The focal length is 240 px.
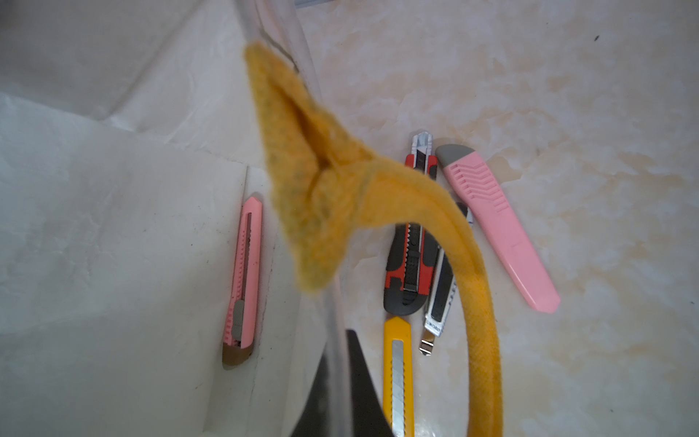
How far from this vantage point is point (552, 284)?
0.209m

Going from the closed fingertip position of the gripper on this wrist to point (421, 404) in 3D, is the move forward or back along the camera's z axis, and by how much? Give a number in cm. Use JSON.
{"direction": "forward", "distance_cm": 12.3}

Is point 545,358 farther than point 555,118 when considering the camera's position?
No

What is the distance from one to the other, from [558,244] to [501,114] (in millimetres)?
124

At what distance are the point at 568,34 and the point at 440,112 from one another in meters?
0.141

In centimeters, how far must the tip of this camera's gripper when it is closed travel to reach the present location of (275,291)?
17.2

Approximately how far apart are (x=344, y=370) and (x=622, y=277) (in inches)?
10.69

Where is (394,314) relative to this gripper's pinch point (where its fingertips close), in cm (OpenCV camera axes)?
(5.0, 4.2, 13.6)

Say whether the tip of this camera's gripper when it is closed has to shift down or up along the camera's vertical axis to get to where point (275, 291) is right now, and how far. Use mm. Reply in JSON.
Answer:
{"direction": "down", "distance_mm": 27}

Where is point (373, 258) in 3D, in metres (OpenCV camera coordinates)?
(0.031, 0.044, 0.242)

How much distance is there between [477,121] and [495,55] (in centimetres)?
6.8

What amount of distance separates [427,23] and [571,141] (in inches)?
7.17

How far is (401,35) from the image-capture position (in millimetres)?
270

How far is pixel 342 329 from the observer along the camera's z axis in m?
0.087

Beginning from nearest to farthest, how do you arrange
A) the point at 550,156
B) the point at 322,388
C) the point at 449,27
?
1. the point at 322,388
2. the point at 550,156
3. the point at 449,27

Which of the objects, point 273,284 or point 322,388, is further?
point 273,284

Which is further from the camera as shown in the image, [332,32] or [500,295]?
[332,32]

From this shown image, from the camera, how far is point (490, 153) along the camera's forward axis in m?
0.238

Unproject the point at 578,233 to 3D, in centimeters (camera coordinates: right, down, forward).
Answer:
(21.0, 2.0, 21.6)

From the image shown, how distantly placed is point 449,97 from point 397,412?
0.283 metres

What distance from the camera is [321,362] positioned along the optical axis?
77 millimetres

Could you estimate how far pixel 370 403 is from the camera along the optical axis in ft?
0.203

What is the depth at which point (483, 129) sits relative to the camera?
24.2 cm

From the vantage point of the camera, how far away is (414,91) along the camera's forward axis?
259mm

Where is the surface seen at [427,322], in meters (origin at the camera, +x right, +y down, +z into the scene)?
(0.077, 0.094, 0.219)

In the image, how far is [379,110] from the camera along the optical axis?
262 millimetres

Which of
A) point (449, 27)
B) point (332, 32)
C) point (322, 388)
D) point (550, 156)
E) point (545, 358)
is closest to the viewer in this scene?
point (322, 388)
